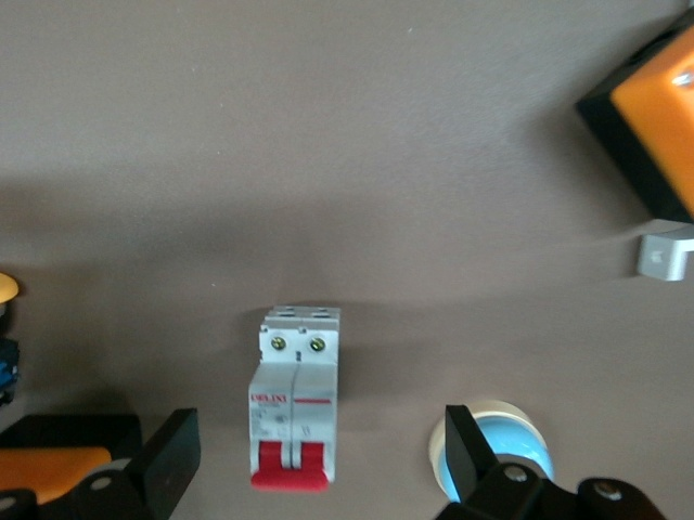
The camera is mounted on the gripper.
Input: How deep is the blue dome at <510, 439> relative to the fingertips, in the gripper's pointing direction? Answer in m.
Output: About 0.047 m
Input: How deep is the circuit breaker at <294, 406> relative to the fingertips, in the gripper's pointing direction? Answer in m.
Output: About 0.010 m
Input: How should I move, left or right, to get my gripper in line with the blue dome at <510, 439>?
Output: Right
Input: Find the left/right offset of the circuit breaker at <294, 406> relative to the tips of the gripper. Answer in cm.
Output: Left 1.2 cm
